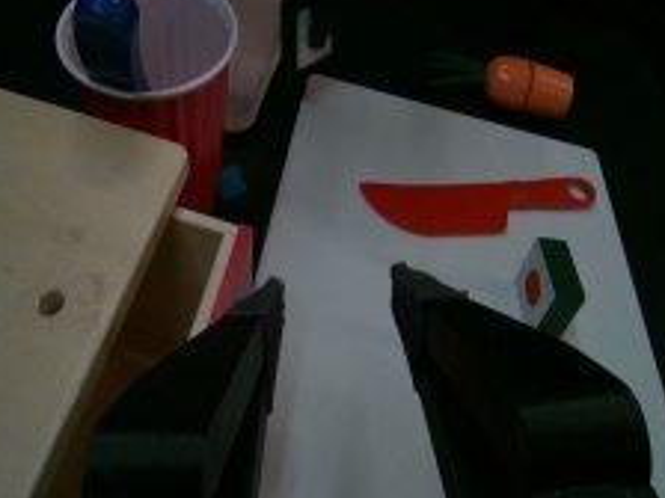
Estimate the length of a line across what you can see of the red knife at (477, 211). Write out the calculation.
Physical size ~ 3.4 cm
Endpoints: (477, 186), (478, 233)
Size in pixels = sqrt((478 - 477)**2 + (233 - 186)**2) = 47 px
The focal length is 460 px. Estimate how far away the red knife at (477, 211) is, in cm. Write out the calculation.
Distance = focal length * physical size / size in pixels = 460 * 3.4 / 47 = 33.3 cm
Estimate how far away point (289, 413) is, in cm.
25.8
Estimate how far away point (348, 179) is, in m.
0.356
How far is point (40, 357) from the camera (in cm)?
14.9
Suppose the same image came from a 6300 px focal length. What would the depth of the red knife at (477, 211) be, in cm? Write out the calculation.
Distance = focal length * physical size / size in pixels = 6300 * 3.4 / 47 = 455.7 cm
